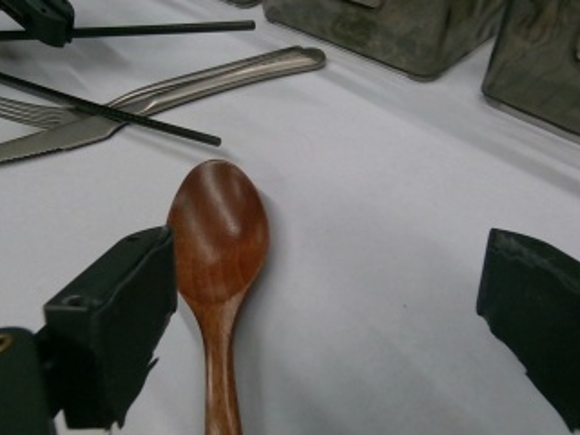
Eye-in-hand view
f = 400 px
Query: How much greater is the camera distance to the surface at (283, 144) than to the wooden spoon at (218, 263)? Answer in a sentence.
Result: In this image, the surface at (283, 144) is behind the wooden spoon at (218, 263) by roughly 2.3 inches.
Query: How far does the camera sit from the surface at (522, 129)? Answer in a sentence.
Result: The camera's distance to the surface at (522, 129) comes out to 7.4 inches.
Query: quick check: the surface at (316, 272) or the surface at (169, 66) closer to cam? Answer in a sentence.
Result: Of the surface at (169, 66) and the surface at (316, 272), the one nearer the lens is the surface at (316, 272).
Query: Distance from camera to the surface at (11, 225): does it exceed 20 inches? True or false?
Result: False.
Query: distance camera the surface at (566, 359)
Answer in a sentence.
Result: The surface at (566, 359) is at a depth of 2.7 inches.
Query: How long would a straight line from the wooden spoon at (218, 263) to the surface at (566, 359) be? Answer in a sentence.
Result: Taking depth into account, the wooden spoon at (218, 263) and the surface at (566, 359) are 4.1 inches apart.
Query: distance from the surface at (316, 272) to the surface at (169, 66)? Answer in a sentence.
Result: In the real scene, the surface at (316, 272) and the surface at (169, 66) are separated by 7.8 inches, point to point.
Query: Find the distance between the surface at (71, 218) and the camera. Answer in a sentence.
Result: The photo places the surface at (71, 218) at a depth of 7.3 inches.
